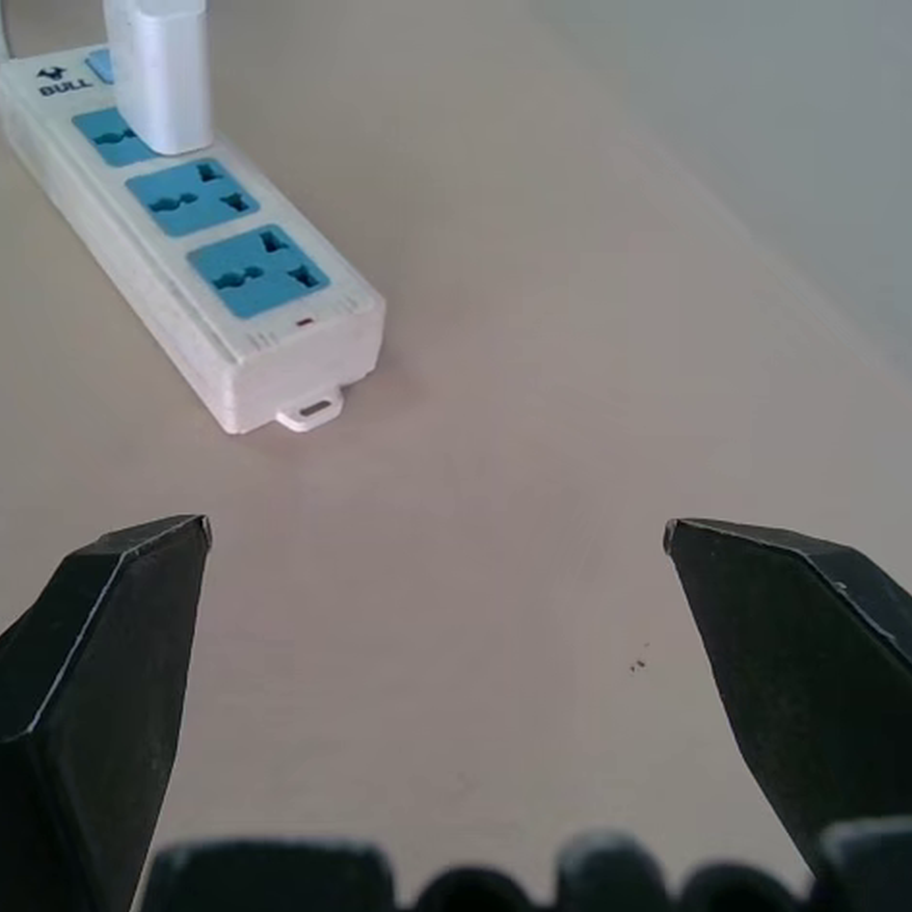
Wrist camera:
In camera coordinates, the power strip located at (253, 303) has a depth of 9 inches.
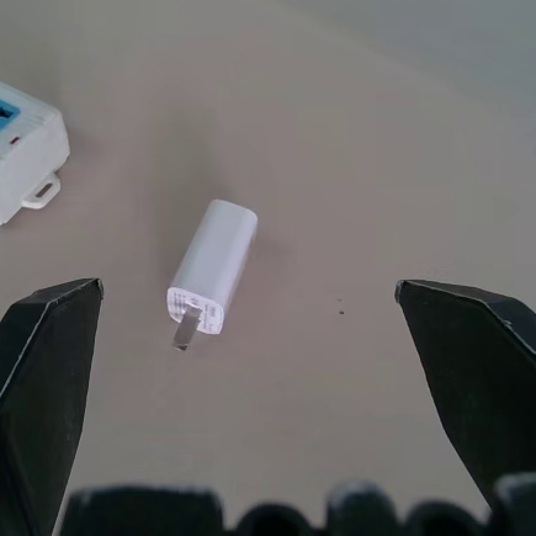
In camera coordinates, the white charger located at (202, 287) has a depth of 7 inches.
